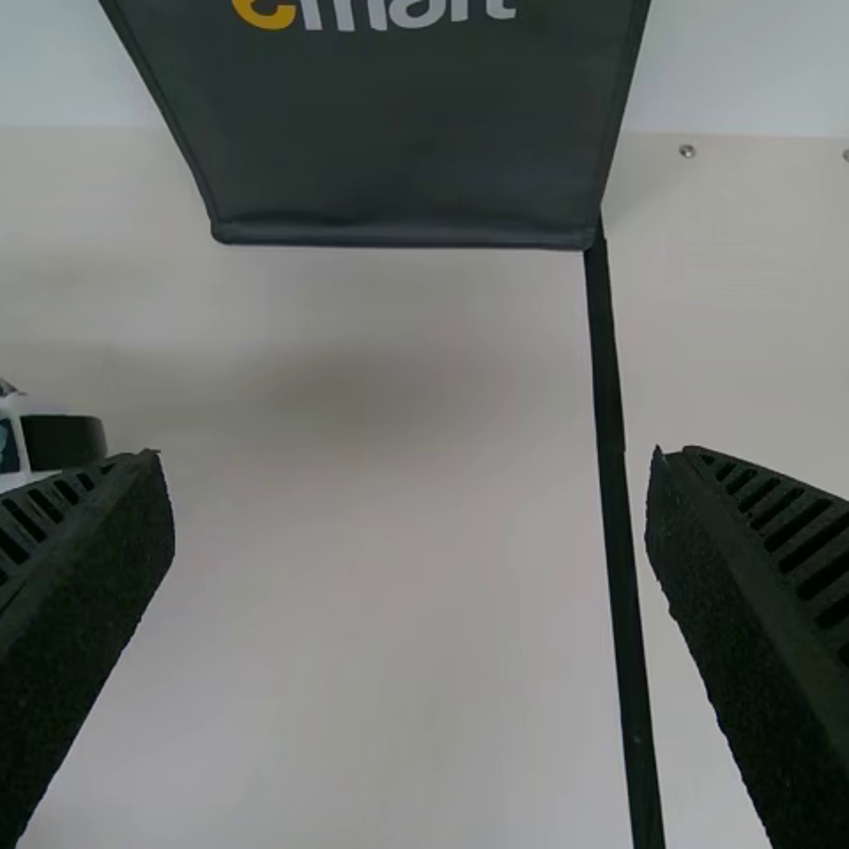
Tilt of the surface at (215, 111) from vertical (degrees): 4°
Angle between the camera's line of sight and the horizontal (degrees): 65°
